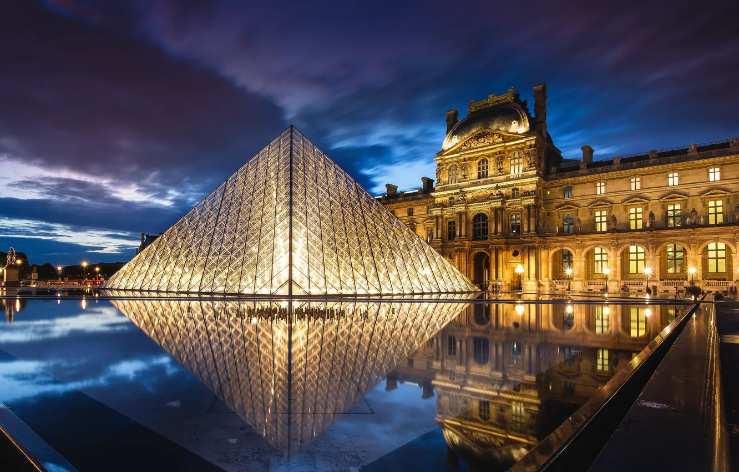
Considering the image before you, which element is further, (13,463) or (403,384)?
(403,384)

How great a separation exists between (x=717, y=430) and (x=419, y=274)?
2713 centimetres

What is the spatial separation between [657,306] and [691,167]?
72.1ft

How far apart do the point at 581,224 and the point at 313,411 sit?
135 ft

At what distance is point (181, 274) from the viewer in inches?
1122

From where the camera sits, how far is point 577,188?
4100 cm

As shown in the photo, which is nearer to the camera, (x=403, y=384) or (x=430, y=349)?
(x=403, y=384)

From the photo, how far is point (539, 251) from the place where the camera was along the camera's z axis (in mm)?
40750

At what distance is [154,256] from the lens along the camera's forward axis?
30.8 meters

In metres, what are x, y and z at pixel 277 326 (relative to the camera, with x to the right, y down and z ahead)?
(-2.14, 2.10, 10.55)

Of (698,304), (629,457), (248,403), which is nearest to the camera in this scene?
(629,457)

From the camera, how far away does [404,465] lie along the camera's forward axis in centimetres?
309

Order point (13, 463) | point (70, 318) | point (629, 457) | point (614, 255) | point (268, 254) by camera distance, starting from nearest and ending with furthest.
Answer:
point (629, 457) → point (13, 463) → point (70, 318) → point (268, 254) → point (614, 255)

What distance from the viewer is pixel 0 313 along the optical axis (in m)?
15.2

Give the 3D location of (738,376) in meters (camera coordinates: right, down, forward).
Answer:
(3.92, 1.49, 4.84)

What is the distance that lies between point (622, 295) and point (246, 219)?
25806 millimetres

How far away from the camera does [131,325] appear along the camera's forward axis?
11.4m

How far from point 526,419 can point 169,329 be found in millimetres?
8787

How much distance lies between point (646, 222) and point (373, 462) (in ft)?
136

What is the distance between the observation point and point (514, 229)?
140 feet

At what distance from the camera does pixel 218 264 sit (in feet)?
87.7

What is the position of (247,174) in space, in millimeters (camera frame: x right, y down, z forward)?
(-8375, -4254, 31281)

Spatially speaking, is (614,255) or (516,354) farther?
(614,255)
